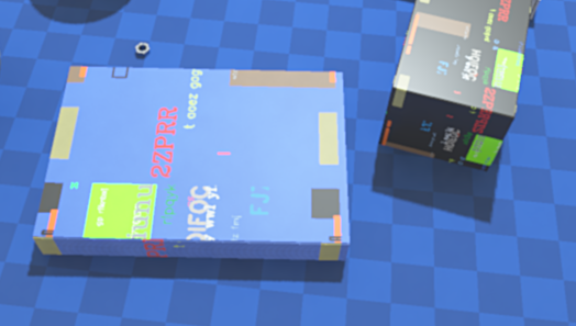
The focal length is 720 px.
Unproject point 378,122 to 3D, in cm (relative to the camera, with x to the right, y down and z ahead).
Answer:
(6.7, -3.0, 53.1)

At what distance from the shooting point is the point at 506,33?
1.599 feet

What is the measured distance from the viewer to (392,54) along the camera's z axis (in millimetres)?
565

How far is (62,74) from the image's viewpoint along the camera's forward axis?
21.50 inches

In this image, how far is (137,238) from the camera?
1.480 feet

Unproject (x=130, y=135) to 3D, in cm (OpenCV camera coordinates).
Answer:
(-10.8, -1.9, 48.9)

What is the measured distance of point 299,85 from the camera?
515 millimetres

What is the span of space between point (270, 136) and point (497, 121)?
0.149 m

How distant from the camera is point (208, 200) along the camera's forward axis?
46.6 centimetres

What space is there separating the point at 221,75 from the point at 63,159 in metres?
0.126

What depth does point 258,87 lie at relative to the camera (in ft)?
1.682

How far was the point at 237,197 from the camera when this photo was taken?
467mm
